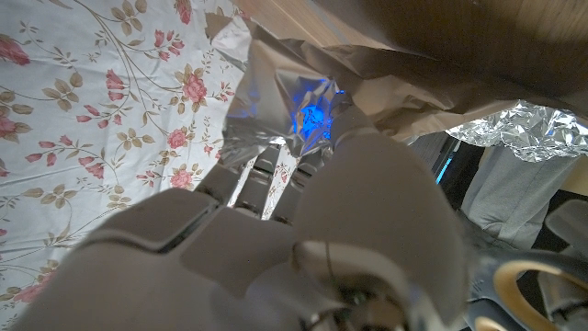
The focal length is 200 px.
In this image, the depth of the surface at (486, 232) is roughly 38.1 in.
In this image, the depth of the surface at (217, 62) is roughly 20.4 in.
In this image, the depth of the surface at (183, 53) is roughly 18.3 in.
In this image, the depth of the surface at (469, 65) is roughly 12.0 in.
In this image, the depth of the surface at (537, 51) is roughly 8.8 in.
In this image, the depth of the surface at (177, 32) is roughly 17.4 in.
